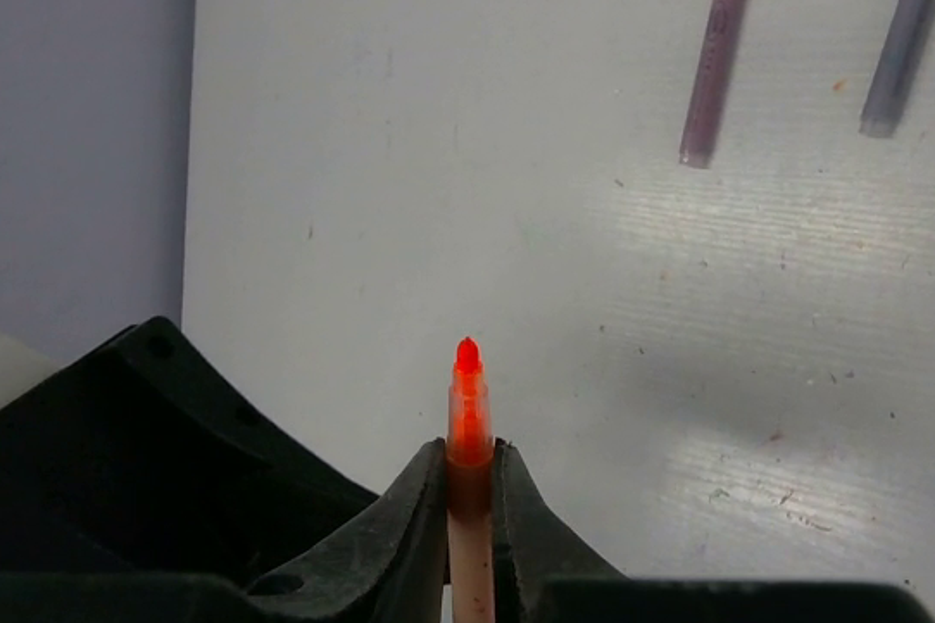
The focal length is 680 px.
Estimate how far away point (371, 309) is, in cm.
48.9
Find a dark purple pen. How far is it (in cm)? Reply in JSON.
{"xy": [701, 111], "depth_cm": 31.8}
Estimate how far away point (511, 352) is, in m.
0.405
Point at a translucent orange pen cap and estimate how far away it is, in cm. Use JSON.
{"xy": [468, 427], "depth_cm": 13.8}
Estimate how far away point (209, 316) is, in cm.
65.3
